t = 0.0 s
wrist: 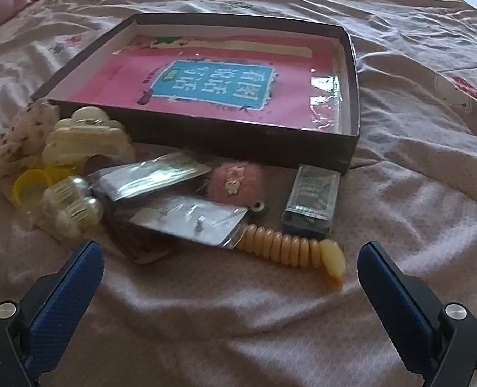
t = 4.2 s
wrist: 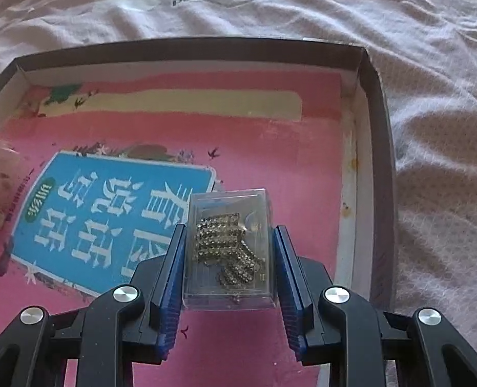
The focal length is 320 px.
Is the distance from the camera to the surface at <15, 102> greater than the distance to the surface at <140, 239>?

Yep

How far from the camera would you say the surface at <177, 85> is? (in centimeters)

Roughly 21.0 centimeters

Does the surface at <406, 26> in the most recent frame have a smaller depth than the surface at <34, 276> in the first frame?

Nope

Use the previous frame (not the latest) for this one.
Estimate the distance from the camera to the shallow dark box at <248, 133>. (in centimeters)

Roughly 22.3 centimeters

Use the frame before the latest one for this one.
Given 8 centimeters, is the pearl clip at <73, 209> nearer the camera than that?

Nope

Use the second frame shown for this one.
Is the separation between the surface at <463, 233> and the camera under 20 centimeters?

Yep

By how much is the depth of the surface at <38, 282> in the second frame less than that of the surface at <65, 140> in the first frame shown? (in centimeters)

6.3 centimeters

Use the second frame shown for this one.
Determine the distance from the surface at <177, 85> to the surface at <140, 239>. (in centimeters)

Roughly 11.5 centimeters

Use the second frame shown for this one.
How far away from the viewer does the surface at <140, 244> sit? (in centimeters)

Roughly 15.3 centimeters

